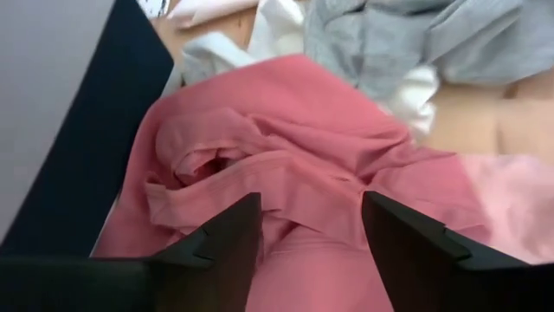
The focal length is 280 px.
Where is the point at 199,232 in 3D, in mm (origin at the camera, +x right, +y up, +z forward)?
(-21, -19, 72)

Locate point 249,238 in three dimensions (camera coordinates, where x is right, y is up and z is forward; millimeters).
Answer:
(-9, -25, 87)

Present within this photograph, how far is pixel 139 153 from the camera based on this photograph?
17.9 cm

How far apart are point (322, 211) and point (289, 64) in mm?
89

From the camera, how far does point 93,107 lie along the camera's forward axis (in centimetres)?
14.2

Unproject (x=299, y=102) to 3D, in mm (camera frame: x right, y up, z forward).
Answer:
(11, 33, 165)

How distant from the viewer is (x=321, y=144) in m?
0.15

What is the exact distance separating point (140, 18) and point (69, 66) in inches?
2.27

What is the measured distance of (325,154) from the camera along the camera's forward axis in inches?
6.14

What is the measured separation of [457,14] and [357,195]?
0.11 metres

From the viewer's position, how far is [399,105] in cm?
16.6

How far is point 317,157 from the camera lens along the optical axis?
0.516ft

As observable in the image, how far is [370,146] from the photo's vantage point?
15.5 centimetres

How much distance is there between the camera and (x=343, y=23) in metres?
0.20

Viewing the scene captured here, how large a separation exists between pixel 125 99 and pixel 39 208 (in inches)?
2.92

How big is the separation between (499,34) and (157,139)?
220 millimetres

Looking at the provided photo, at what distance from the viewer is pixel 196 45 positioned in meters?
0.20

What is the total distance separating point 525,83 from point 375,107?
0.385 feet
